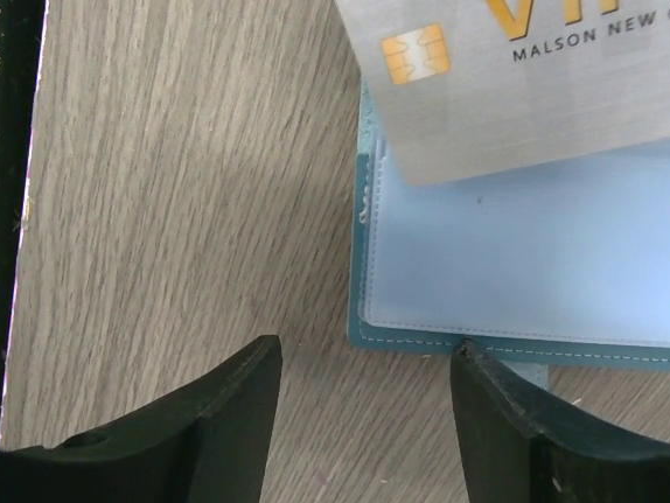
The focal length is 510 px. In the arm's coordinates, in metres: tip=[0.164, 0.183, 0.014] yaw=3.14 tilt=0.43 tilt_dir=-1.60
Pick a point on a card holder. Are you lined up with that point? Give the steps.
Card holder: at (558, 259)
Spot straight below the gripper: (361, 347)
Error right in the image ≈ 0.051 m
Error up in the image ≈ 0.030 m
Image right, in the arm's axes = (cos(yaw), sin(yaw)) = (cos(3.14), sin(3.14)) = (-1.000, 0.002)
Image up, in the arm's axes = (-sin(yaw), cos(yaw)) = (-0.002, -1.000)
Move = error right × image right + error up × image up = 0.051 × (-1.000, 0.002) + 0.030 × (-0.002, -1.000) = (-0.051, -0.030) m
New position = tip + move = (0.164, 0.183) + (-0.051, -0.030) = (0.113, 0.153) m
Length of the move = √((-0.051)² + (-0.030)²) = 0.059 m
Lined up (within 0.02 m)? 0.059 ≥ 0.02, so no
